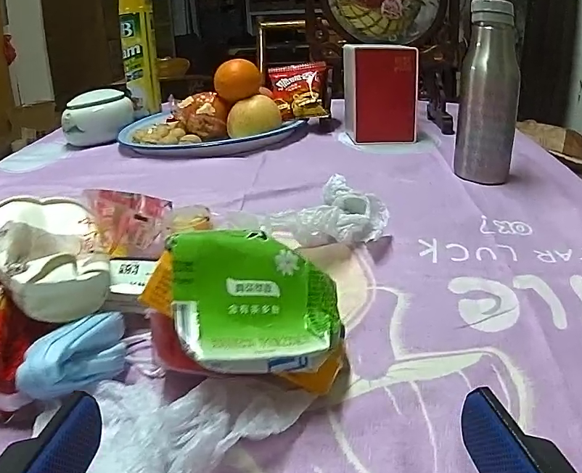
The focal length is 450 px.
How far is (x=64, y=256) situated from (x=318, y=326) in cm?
15.0

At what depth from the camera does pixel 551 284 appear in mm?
302

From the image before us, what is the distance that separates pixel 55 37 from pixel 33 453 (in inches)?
110.37

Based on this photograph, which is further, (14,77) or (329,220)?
(14,77)

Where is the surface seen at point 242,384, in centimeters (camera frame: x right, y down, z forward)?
(-2.4, 7.2, 21.0)

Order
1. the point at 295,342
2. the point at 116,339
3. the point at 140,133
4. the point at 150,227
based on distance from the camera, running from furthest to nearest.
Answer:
the point at 140,133
the point at 150,227
the point at 116,339
the point at 295,342

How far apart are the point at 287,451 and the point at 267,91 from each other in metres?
0.61

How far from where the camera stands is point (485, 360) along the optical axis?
23.7cm

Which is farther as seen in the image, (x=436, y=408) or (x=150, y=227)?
(x=150, y=227)

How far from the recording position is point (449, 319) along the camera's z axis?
27.6 cm

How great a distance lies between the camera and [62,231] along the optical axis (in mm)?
258

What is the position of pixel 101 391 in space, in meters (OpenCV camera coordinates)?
(-0.095, 0.077, 0.201)

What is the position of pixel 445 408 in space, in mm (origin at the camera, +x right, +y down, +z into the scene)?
(80, 87, 209)

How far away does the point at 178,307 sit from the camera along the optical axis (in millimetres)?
191

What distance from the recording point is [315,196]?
462 millimetres

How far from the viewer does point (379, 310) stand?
0.29 meters

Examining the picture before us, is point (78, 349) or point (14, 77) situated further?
point (14, 77)

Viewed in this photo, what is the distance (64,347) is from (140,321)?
8.3 centimetres

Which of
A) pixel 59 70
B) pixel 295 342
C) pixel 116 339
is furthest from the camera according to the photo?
pixel 59 70

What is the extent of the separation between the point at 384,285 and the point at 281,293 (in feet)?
0.42

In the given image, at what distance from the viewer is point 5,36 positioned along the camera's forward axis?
2158 millimetres

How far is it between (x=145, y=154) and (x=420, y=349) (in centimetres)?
52.4

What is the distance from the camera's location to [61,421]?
3.53 inches
